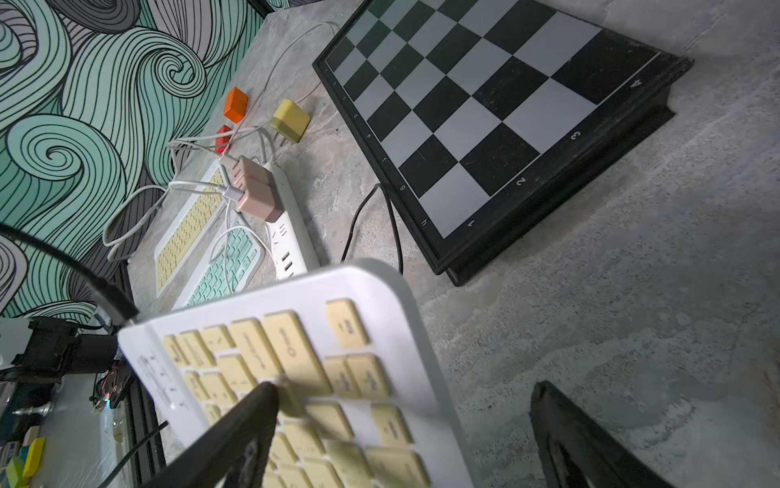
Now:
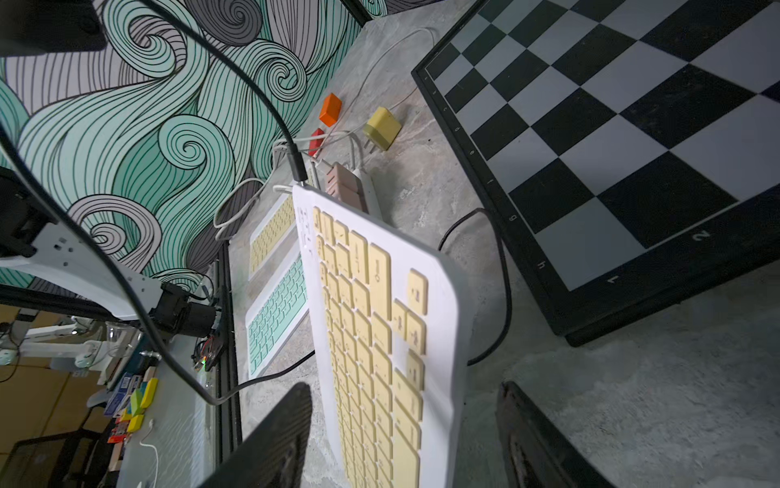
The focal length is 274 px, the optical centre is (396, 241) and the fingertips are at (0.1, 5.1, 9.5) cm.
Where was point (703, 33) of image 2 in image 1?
[520, 33]
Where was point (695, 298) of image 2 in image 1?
[530, 232]
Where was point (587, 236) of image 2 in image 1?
[453, 194]
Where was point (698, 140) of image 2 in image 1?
[518, 112]
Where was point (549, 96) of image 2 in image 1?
[424, 83]
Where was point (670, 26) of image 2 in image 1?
[501, 26]
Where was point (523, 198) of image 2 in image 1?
[409, 170]
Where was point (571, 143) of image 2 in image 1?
[441, 121]
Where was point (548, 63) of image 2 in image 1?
[423, 56]
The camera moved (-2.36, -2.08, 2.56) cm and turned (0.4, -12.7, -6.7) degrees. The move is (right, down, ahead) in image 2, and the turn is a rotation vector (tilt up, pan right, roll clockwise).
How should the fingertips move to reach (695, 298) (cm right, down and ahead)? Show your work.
In image 1: (530, 232)
Lens distortion: small
With the camera's turn undone = (530, 232) rotated by (-0.4, 12.7, 6.7) degrees = (616, 255)
Parallax in x = 616 - 695 = -79 px
Pixels from centre = 616 - 396 = 220 px
Depth = (focal length · move right - pixels from centre · move ahead) / parallax = (274 · (-2.36) - 220 · 2.56) / (-79) = (-646.64 - 563.2) / (-79) = -1209.84 / (-79) = 15.3 cm
Right of the camera ≈ 16.7 cm
Down from the camera ≈ 3.0 cm
From the fingertips = (right, down, depth) - fingertips = (16.7, 3.0, 15.3) - (0.1, 5.1, 9.5) = (16.6, -2.1, 5.8) cm
Would closing now pinch that exact spot? no
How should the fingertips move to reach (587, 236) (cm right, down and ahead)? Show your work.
In image 1: (453, 194)
Lens distortion: small
With the camera's turn undone = (453, 194) rotated by (-0.4, 12.7, 6.7) degrees = (526, 204)
Parallax in x = 526 - 587 = -61 px
Pixels from centre = 526 - 396 = 130 px
Depth = (focal length · move right - pixels from centre · move ahead) / parallax = (274 · (-2.36) - 130 · 2.56) / (-61) = (-646.64 - 332.8) / (-61) = -979.44 / (-61) = 16.1 cm
Right of the camera = (x - centre x) · depth / focal length = (587 - 396) · 16.1 / 274 = 11.2 cm
Down from the camera = (y - centre y) · depth / focal length = (236 - 241) · 16.1 / 274 = -0.3 cm
From the fingertips = (right, down, depth) - fingertips = (11.2, -0.3, 16.1) - (0.1, 5.1, 9.5) = (11.1, -5.4, 6.6) cm
Would closing now pinch that exact spot? no
